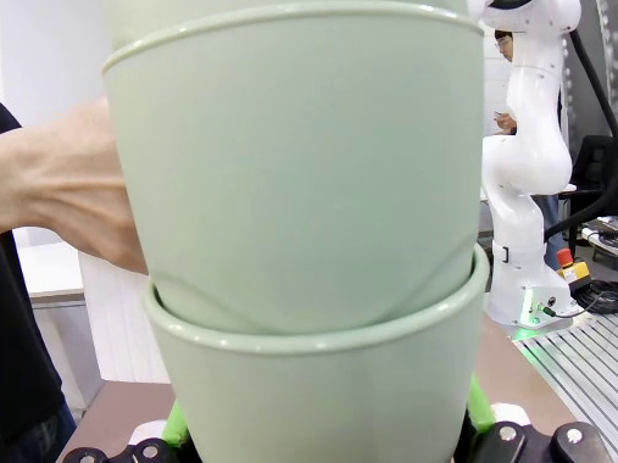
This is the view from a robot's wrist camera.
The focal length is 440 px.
For the point at x=594, y=168 and the point at x=529, y=318, whose distance to the camera is larger? point at x=594, y=168
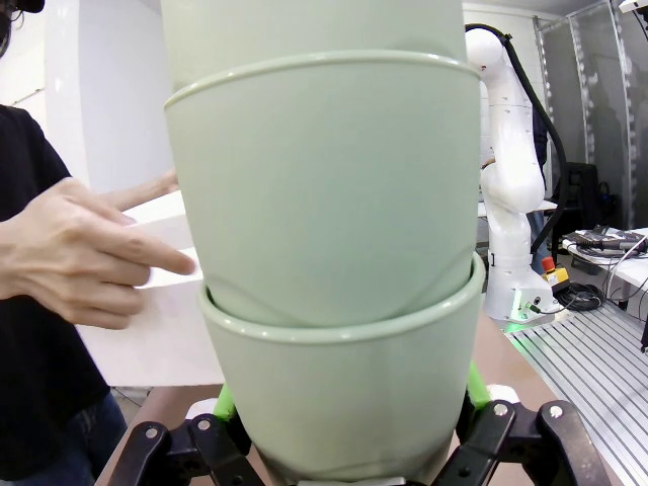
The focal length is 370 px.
For the point at x=411, y=370 and the point at x=143, y=27, whose distance to the camera is larger? point at x=143, y=27
